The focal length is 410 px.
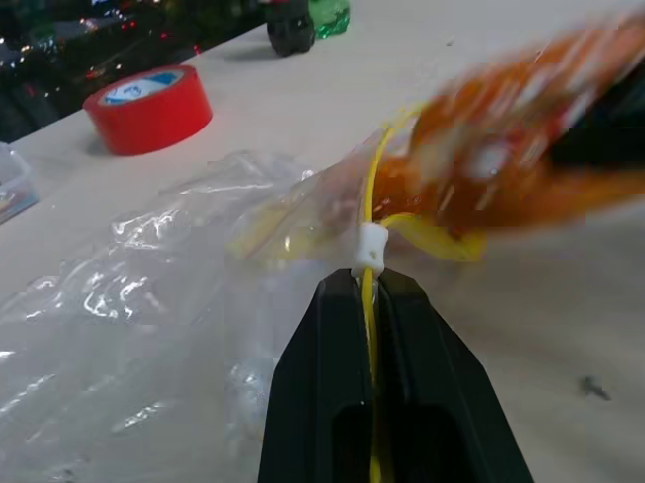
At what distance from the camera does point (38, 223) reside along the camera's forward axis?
0.309 m

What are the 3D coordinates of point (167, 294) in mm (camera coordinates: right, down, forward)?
(-77, 27, 203)

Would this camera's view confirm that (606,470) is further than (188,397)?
No

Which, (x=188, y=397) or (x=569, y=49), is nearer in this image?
(x=569, y=49)

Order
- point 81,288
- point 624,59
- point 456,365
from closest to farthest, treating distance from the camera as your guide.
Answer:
point 456,365 → point 624,59 → point 81,288

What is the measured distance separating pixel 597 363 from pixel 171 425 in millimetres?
151

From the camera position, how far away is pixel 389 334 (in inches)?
2.80

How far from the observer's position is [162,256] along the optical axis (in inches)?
8.97

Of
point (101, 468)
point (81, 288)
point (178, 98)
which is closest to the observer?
point (101, 468)

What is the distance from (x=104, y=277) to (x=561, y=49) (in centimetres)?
23.3

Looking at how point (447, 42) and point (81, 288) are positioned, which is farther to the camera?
point (447, 42)

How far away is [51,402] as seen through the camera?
6.59 inches

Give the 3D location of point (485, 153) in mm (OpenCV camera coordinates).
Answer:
(50, -27, 125)

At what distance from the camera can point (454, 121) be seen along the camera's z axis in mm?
134

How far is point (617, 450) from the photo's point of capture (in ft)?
0.377

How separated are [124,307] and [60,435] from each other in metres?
0.064

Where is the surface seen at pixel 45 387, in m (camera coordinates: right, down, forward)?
(-0.120, 0.063, 0.175)

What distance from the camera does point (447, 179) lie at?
0.438 ft

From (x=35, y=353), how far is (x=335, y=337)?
0.192 meters

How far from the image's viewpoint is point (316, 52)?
481 mm

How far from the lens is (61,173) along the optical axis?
0.376m

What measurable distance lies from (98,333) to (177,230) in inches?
2.92

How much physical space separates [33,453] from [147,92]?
345mm
